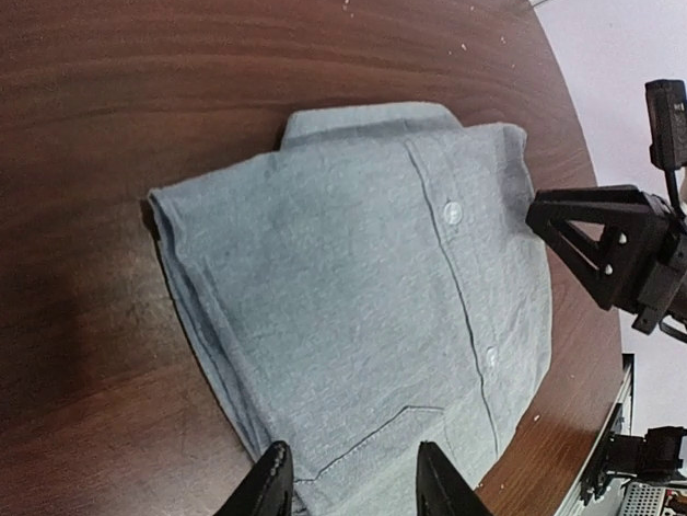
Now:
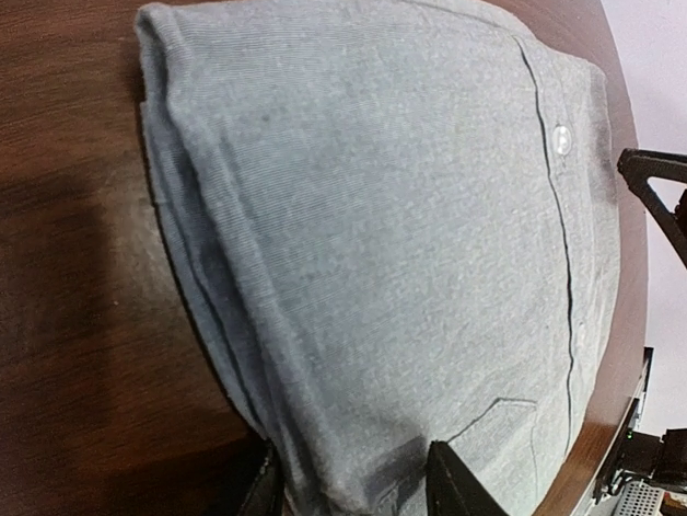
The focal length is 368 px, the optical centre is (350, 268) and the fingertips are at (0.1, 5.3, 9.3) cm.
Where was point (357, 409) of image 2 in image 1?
[296, 410]
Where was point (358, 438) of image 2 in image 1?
[300, 429]
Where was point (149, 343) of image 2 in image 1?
[176, 376]
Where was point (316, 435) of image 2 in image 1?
[269, 423]
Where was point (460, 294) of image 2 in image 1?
[359, 338]
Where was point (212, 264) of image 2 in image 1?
[208, 332]
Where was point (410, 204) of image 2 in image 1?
[317, 288]
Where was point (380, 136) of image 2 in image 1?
[295, 250]
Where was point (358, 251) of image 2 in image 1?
[286, 320]
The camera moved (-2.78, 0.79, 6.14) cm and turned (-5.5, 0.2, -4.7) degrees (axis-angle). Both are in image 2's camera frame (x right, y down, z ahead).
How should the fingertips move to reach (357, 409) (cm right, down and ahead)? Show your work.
Same point in image 1: (296, 410)
Lens distortion: small
With the camera's turn undone = (296, 410) rotated by (5.5, -0.2, 4.7) degrees = (287, 366)
Shift in x = 287 − 357 = -70 px
Pixels from centre = 287 − 350 = -63 px
Depth = (focal length × move right − pixels from centre × move ahead) / shift = (368 × (-2.78) − (-63) × 6.14) / (-70) = (-1023.04 − (-386.82)) / (-70) = -636.22 / (-70) = 9.1 cm
Right of the camera = (x − centre x) × depth / focal length = (357 − 350) × 9.1 / 368 = 0.2 cm
Down from the camera = (y − centre y) × depth / focal length = (409 − 268) × 9.1 / 368 = 3.5 cm
Offset = (right, down, depth) − fingertips = (0.2, 3.5, 9.1) − (0.1, 5.3, 9.3) = (0.1, -1.8, -0.2) cm
Between the fingers? maybe
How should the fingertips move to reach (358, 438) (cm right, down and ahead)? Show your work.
Same point in image 1: (300, 429)
Lens distortion: too large to triangulate
Depth by eye ≈ 8.2 cm
Right of the camera ≈ 0.2 cm
Down from the camera ≈ 4.1 cm
Offset = (right, down, depth) − fingertips = (0.2, 4.1, 8.2) − (0.1, 5.3, 9.3) = (0.1, -1.2, -1.1) cm
Between the fingers? maybe
